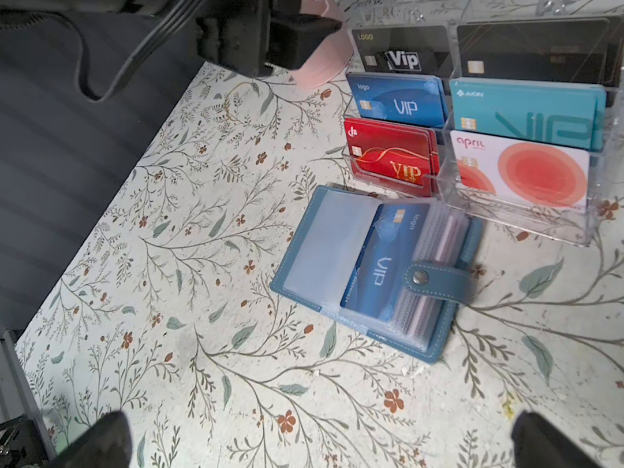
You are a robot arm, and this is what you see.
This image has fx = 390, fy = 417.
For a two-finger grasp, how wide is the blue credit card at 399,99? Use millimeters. Close to 34 mm.
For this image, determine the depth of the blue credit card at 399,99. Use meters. I'd say 0.303 m.
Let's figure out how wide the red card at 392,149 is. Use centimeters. My estimate is 4.6 cm.
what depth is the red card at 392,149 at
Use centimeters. 31.3 cm.
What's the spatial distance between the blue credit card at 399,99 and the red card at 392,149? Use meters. That's roughly 0.037 m.
